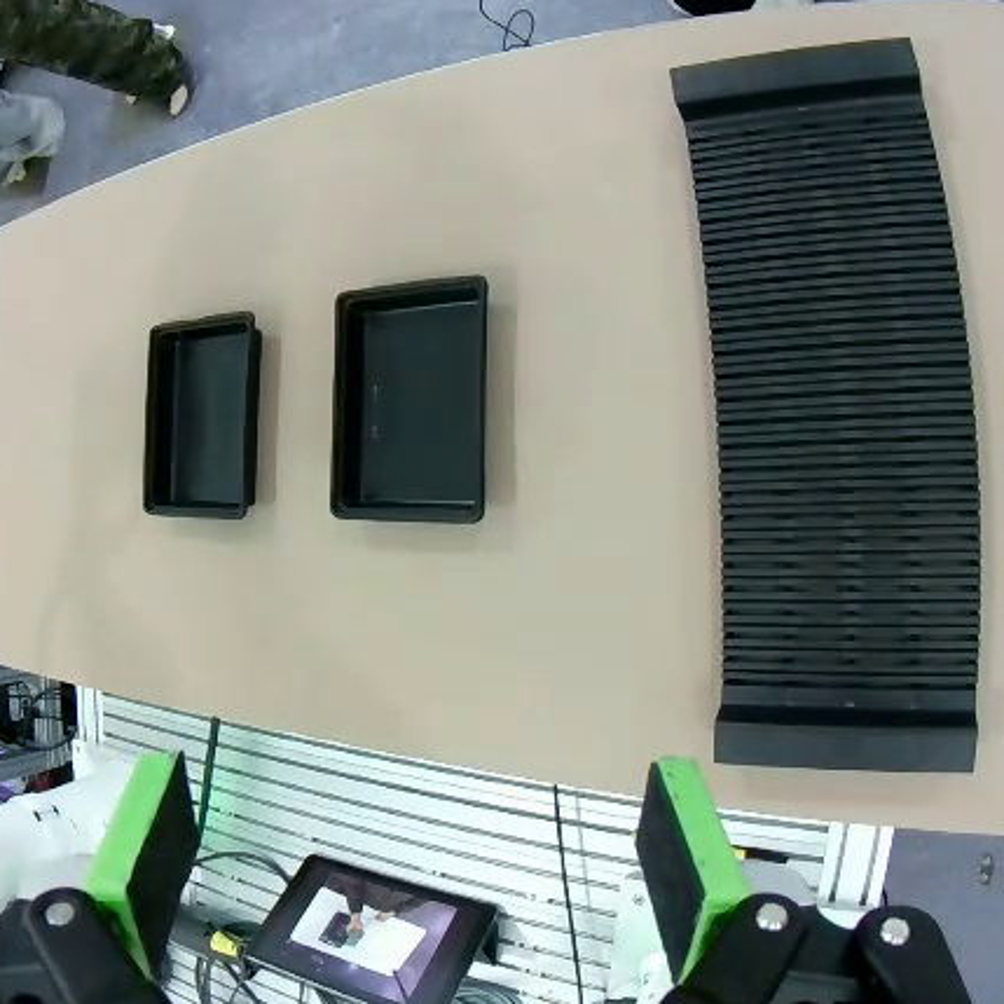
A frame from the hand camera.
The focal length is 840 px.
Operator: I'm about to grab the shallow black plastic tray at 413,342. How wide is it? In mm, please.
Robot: 125
